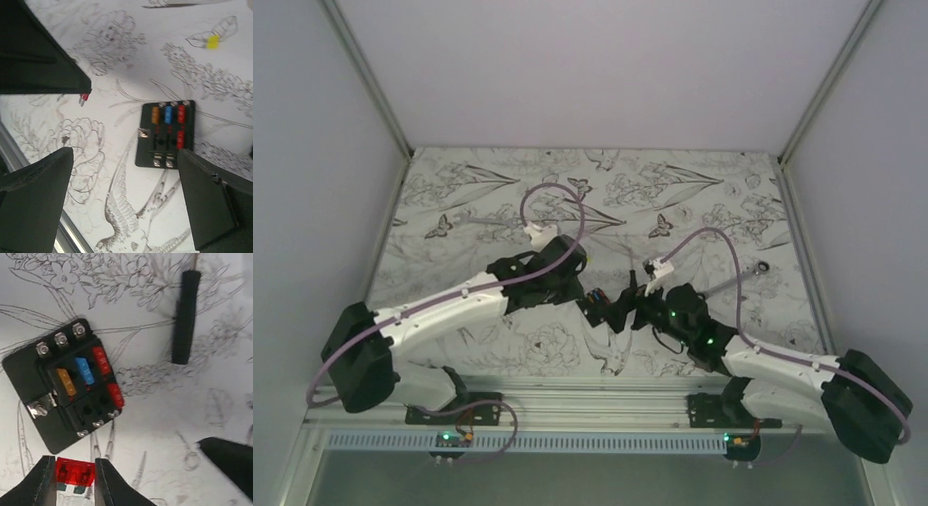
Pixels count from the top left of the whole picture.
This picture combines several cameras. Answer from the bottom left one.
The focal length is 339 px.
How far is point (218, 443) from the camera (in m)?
0.206
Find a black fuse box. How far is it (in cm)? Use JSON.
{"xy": [62, 392], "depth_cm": 23.8}
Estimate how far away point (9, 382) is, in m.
0.244
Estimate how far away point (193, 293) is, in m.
0.269
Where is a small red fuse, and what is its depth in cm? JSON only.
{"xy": [74, 470], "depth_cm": 14.6}
